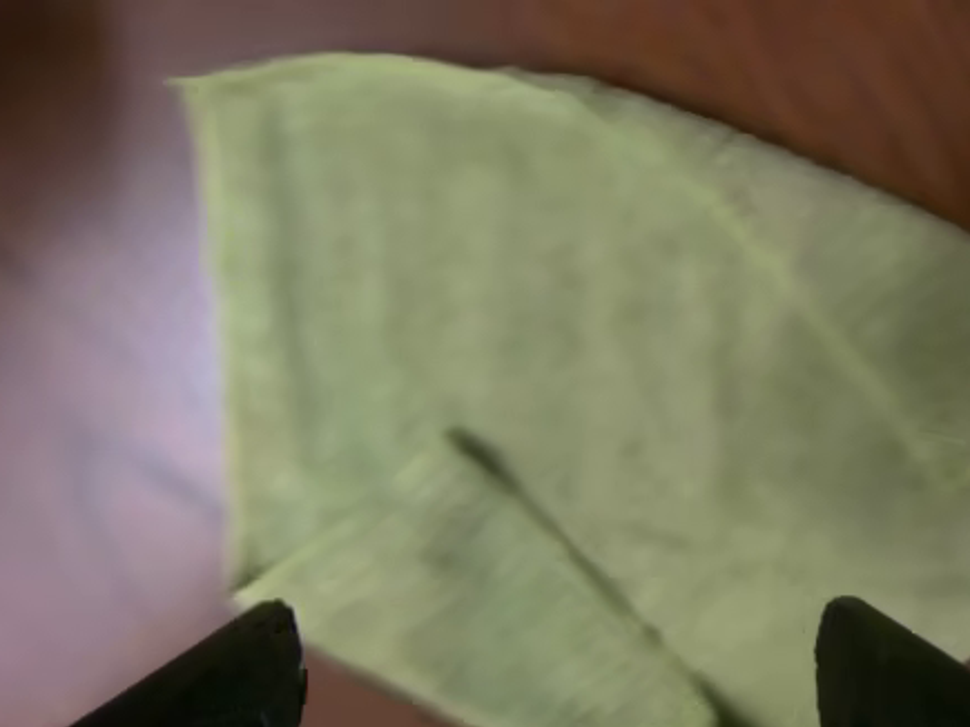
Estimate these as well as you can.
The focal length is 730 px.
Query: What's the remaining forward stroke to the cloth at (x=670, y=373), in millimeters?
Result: 141 mm.
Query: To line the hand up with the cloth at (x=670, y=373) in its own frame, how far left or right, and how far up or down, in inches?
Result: Right by 1.5 in and down by 0.8 in.
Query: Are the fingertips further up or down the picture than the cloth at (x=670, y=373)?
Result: Down.
